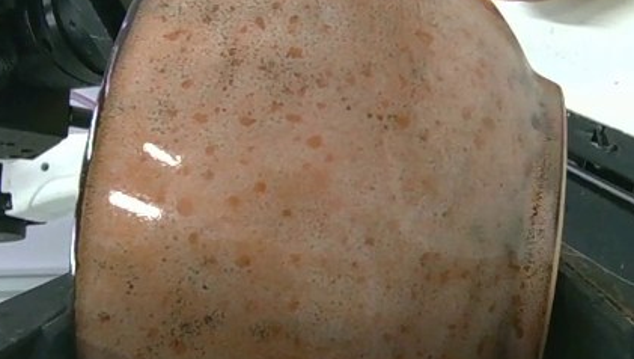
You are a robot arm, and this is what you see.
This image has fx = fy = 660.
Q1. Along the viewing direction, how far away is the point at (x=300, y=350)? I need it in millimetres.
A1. Its depth is about 86 millimetres.

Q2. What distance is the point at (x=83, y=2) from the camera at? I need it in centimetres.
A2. Approximately 18.7 centimetres.

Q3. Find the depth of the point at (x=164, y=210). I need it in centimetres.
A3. Roughly 8.5 centimetres.

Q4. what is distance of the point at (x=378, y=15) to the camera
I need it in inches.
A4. It's about 3.7 inches away.

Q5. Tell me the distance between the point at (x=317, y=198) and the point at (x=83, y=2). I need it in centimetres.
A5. 13.2 centimetres

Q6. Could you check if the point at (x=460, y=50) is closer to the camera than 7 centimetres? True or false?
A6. false

